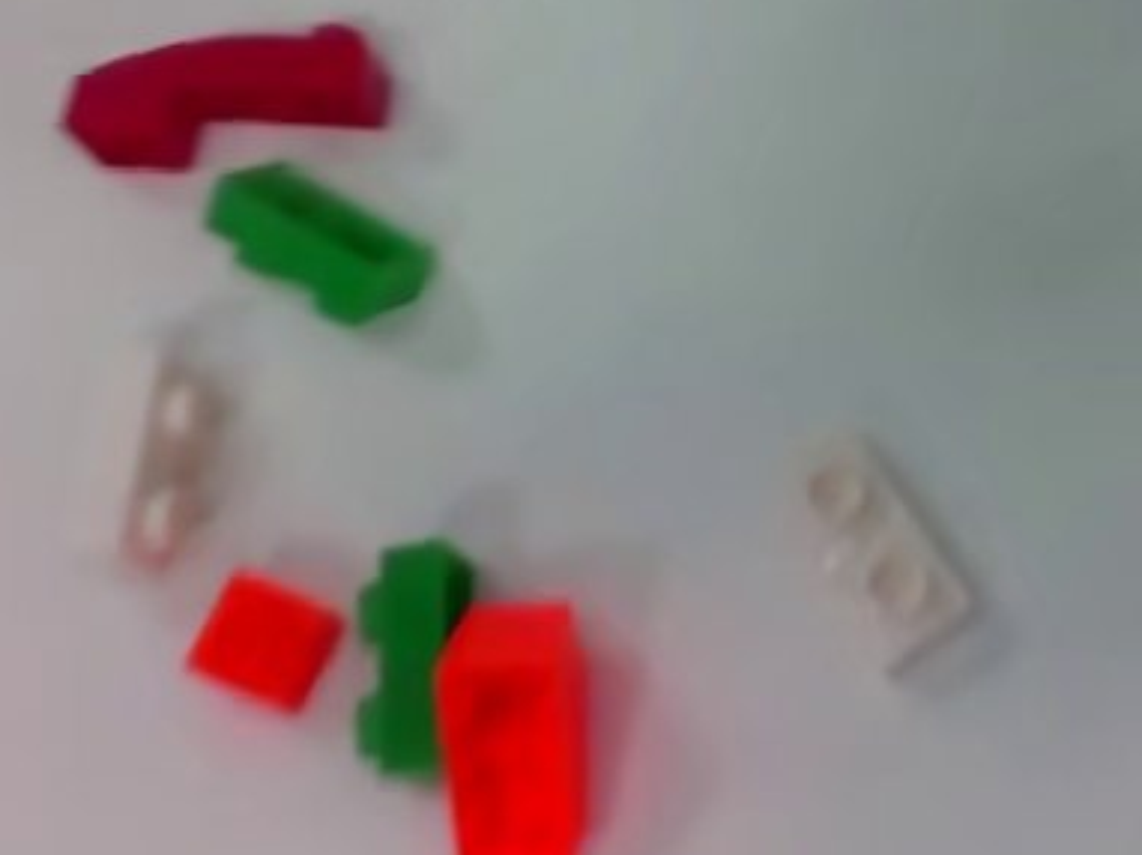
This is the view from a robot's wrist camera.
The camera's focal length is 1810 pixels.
the white block at <904, 593> physical width: 0.6 inches
the green block at <300, 234> length: 1.4 inches
length (the white block at <904, 593>): 1.3 inches
the white block at <904, 593> depth from viewpoint: 10.4 inches
width of the green block at <300, 234> in scene: 0.6 inches
